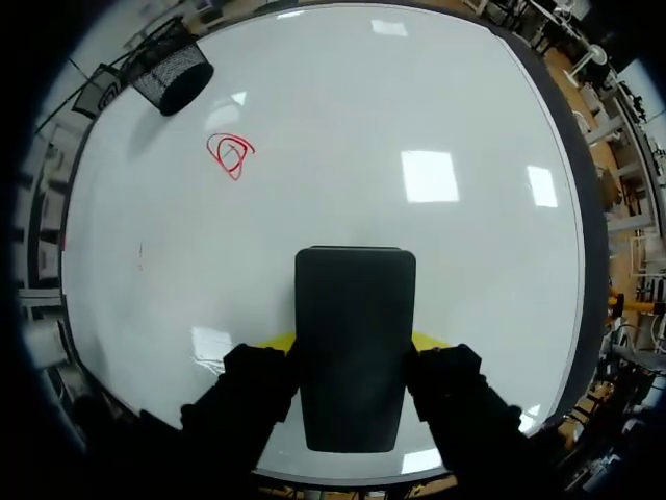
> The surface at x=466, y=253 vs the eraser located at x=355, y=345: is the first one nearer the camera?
no
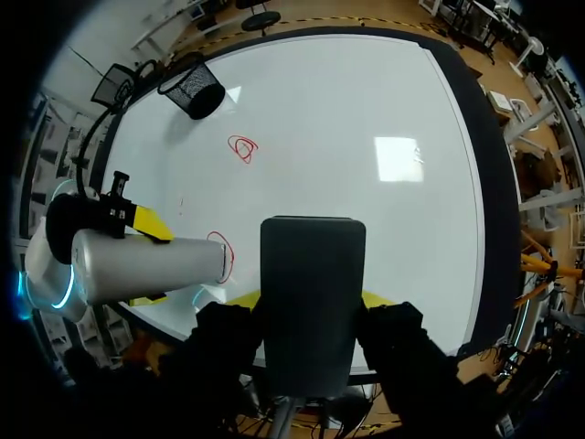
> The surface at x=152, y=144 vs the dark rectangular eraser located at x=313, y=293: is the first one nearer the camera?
no
